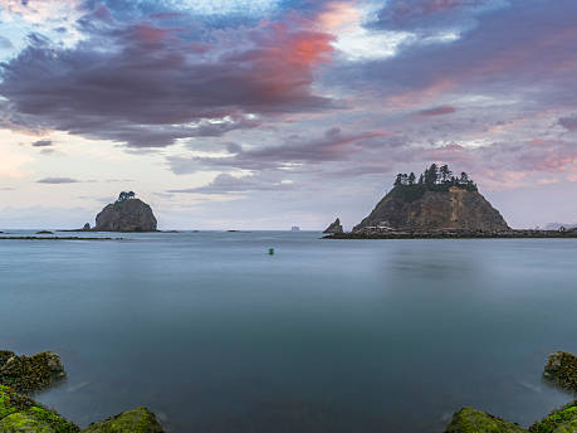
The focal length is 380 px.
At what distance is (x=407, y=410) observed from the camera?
976cm

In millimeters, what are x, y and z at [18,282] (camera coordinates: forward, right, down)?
(35904, -24523, 6090)

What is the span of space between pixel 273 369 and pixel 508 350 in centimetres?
929

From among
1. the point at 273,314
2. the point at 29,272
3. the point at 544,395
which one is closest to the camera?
the point at 544,395

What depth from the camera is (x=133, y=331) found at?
18.3 metres

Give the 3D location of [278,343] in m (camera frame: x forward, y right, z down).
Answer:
(16.10, -0.40, 5.34)

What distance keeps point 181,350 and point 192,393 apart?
14.6 feet

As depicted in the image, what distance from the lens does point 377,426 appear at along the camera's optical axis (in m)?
9.00

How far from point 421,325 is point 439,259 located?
42.0m

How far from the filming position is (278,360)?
1382cm

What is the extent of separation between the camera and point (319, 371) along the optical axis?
41.1 feet

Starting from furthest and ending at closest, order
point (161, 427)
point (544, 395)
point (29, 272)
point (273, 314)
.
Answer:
point (29, 272) > point (273, 314) > point (544, 395) > point (161, 427)

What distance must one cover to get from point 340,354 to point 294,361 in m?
1.86

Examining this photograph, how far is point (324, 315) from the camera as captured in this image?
69.8 feet

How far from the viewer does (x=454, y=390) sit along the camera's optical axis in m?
11.0

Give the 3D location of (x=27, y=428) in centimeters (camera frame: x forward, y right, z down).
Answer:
(748, -495, 404)

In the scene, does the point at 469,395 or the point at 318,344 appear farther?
the point at 318,344

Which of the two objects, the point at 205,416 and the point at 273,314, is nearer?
the point at 205,416

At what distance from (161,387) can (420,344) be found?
10.1m

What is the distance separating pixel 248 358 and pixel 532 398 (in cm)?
907

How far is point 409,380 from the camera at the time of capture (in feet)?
38.6

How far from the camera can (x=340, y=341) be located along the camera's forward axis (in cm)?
1602
